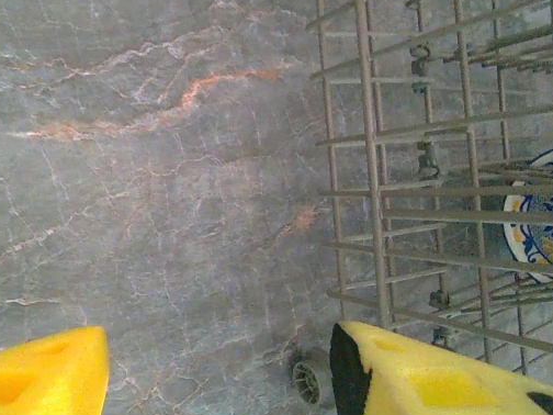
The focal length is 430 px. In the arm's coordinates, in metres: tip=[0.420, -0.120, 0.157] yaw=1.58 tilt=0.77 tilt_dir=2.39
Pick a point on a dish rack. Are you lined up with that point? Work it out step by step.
Dish rack: pixel (458, 159)
Where the gripper would land if lowered vertically: (64, 277)
Error right in the picture ≈ 0.344 m
Error up in the picture ≈ 0.078 m
Picture right, in the arm's axes = (cos(yaw), sin(yaw)) = (cos(1.58), sin(1.58)) = (-0.009, 1.000)
Picture up, in the arm's axes = (-sin(yaw), cos(yaw)) = (-1.000, -0.009)
Move = error right × picture right + error up × picture up = 0.344 × (-0.009, 1.000) + 0.078 × (-1.000, -0.009) = (-0.081, 0.343) m
Target = tip + move = (0.420, -0.120) + (-0.081, 0.343) = (0.339, 0.223) m
Distance to move = √((-0.081)² + 0.343²) = 0.352 m
Lined up (within 0.02 m)? 0.352 ≥ 0.02, so no
